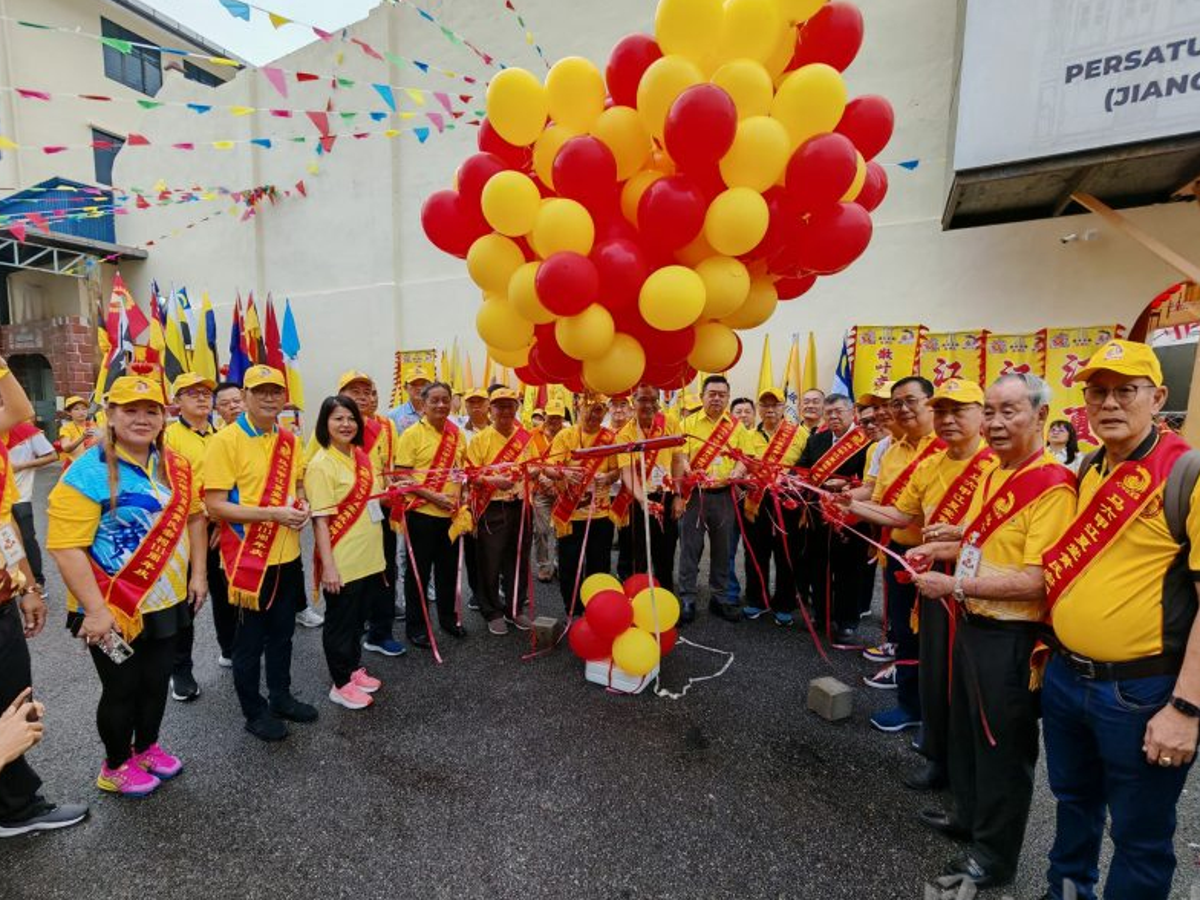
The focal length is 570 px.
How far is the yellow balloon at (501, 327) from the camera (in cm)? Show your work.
Edge pixels: (502, 298), (502, 363)
Real size ≈ 31.7 cm
Size in pixels = 363 - 298 = 65 px
Depth = focal length * real size / size in pixels = 570 * 31.7 / 65 = 278.0 cm
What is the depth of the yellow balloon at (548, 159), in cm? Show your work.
Edge pixels: (567, 127), (542, 183)
Real size ≈ 27.7 cm
Size in pixels = sqrt((567 - 542)^2 + (183 - 127)^2) = 61 px
Depth = focal length * real size / size in pixels = 570 * 27.7 / 61 = 258.8 cm
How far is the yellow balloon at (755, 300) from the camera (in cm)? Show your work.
Edge pixels: (771, 279), (733, 329)
Real size ≈ 30.3 cm
Size in pixels = sqrt((771 - 733)^2 + (329 - 279)^2) = 63 px
Depth = focal length * real size / size in pixels = 570 * 30.3 / 63 = 274.1 cm
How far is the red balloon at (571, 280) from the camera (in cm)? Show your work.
Edge pixels: (566, 251), (566, 317)
Real size ≈ 26.4 cm
Size in pixels = 317 - 251 = 66 px
Depth = focal length * real size / size in pixels = 570 * 26.4 / 66 = 228.0 cm
